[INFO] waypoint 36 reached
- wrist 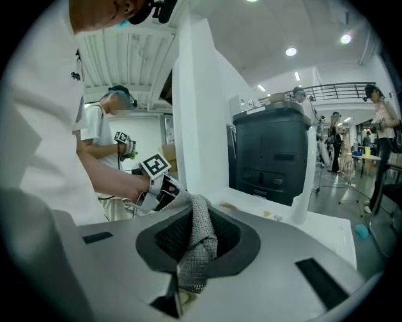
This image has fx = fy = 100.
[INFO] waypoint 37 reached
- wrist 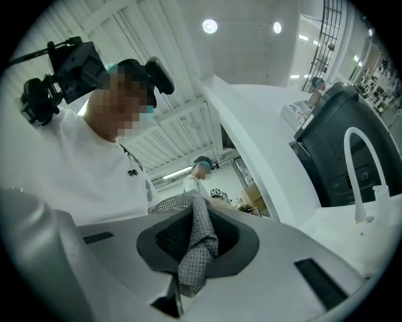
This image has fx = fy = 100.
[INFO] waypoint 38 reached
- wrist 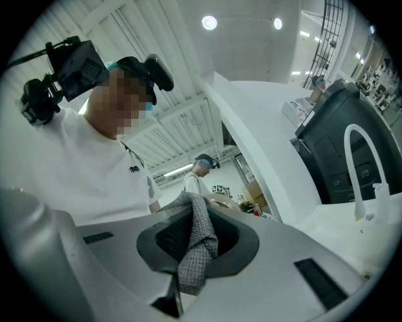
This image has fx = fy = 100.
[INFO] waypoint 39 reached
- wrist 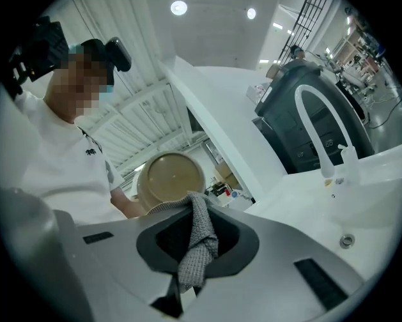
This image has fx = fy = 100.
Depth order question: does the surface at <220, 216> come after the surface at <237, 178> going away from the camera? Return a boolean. False
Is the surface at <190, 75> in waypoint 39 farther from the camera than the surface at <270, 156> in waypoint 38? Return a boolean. True
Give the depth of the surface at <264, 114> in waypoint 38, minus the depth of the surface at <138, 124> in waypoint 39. -128.1 centimeters.
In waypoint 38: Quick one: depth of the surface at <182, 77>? 125.5 centimeters.
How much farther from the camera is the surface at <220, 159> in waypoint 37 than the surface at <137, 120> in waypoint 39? 184.4 centimeters.
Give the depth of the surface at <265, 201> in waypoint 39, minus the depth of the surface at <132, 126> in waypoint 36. -214.9 centimeters.
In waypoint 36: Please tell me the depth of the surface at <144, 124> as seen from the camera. 279.2 centimeters.
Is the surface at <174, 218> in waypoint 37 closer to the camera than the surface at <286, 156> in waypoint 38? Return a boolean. True
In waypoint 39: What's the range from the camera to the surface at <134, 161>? 275.3 centimeters.
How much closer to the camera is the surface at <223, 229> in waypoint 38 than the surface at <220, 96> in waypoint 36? 51.1 centimeters.
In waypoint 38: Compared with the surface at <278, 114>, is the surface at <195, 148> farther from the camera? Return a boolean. True
